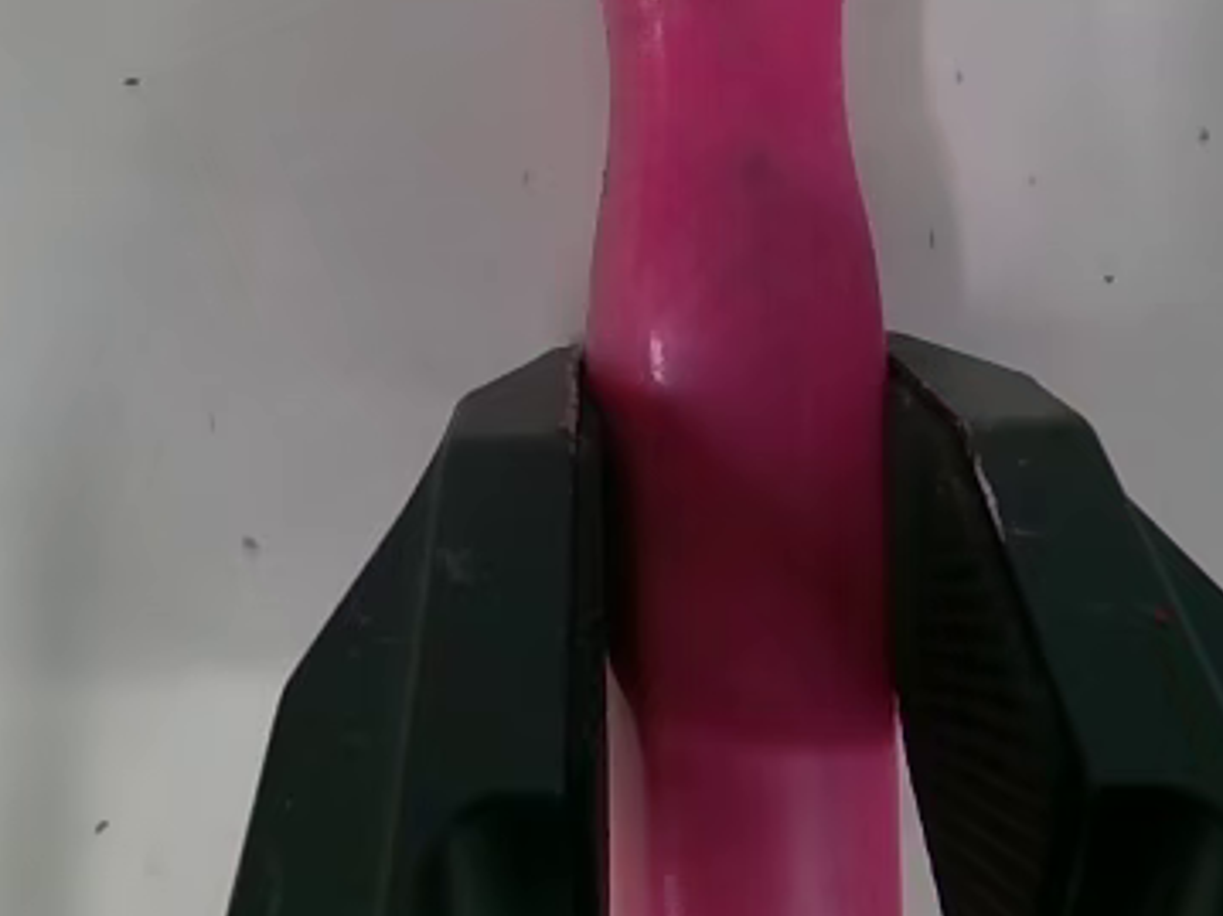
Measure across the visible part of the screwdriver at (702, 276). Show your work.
Physical size ≈ 1.9 cm
Opposite edges: (592, 280), (874, 272)
Size in the image = √((874 − 592)² + (280 − 272)²) = 282 px
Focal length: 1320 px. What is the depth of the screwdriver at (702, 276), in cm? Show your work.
Distance from the camera = focal length × physical size / size in the image = 1320 × 1.9 / 282 = 8.9 cm
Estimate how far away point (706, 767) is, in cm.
8.7
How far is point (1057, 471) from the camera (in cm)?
7.4
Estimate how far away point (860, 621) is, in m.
0.087
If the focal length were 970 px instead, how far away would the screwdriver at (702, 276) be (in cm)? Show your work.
Distance from the camera = focal length × physical size / size in the image = 970 × 1.9 / 282 = 6.5 cm
